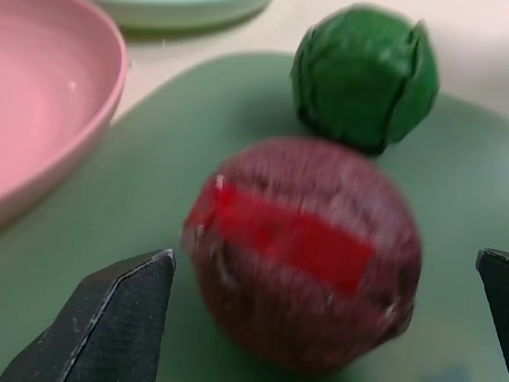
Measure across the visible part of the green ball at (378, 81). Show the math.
True size ≈ 5.4 cm
Edges: (295, 56), (434, 99)
Size in pixels = √((434 − 295)² + (99 − 56)²) = 145 px
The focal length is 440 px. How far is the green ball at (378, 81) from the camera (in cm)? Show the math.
Depth = focal length × true size / size in pixels = 440 × 5.4 / 145 = 16.4 cm
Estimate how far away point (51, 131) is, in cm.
17.2
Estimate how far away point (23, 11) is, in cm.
21.2
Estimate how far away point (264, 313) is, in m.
0.093
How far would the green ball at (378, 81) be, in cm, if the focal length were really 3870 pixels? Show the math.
Depth = focal length × true size / size in pixels = 3870 × 5.4 / 145 = 144.1 cm
